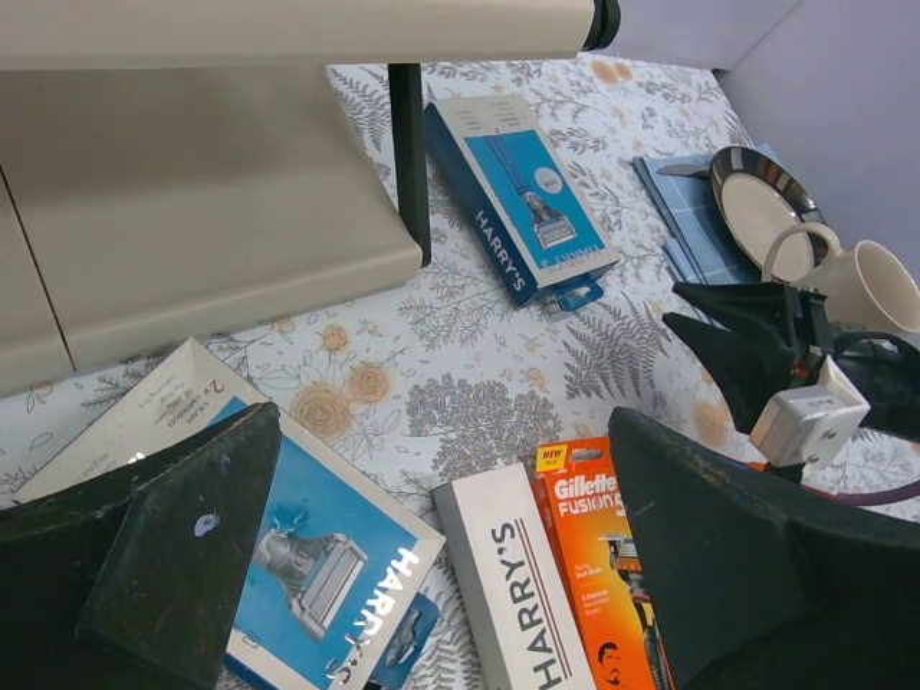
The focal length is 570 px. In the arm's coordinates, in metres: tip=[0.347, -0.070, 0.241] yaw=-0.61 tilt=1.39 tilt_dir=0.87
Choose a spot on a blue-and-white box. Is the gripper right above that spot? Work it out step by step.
Blue-and-white box: pixel (535, 223)
Spot straight below the gripper: (292, 534)
Offset right in the picture ≈ 0.164 m
Offset up in the picture ≈ 0.266 m
Picture right, in the arm's axes = (cos(yaw), sin(yaw)) = (cos(-0.61), sin(-0.61)) = (0.820, -0.573)
Picture up, in the arm's axes = (-sin(yaw), cos(yaw)) = (0.573, 0.820)
Move = offset right × picture right + offset up × picture up = 0.164 × (0.820, -0.573) + 0.266 × (0.573, 0.820) = (0.287, 0.124) m
Goal = tip + move = (0.347, -0.070) + (0.287, 0.124) = (0.634, 0.054) m
Length of the move = √(0.287² + 0.124²) = 0.313 m
Lined up (within 0.02 m)? 0.313 ≥ 0.02, so no
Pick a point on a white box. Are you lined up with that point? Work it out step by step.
White box: pixel (522, 621)
Spot straight below the gripper: (292, 534)
Offset right in the picture ≈ 0.140 m
Offset up in the picture ≈ -0.039 m
Picture right, in the arm's axes = (cos(yaw), sin(yaw)) = (cos(-0.61), sin(-0.61)) = (0.820, -0.573)
Picture up, in the arm's axes = (-sin(yaw), cos(yaw)) = (0.573, 0.820)
Move = offset right × picture right + offset up × picture up = 0.140 × (0.820, -0.573) + (-0.039) × (0.573, 0.820) = (0.092, -0.112) m
Goal = tip + move = (0.347, -0.070) + (0.092, -0.112) = (0.439, -0.182) m
Length of the move = √(0.092² + (-0.112)²) = 0.145 m
Lined up (within 0.02 m)? 0.145 ≥ 0.02, so no
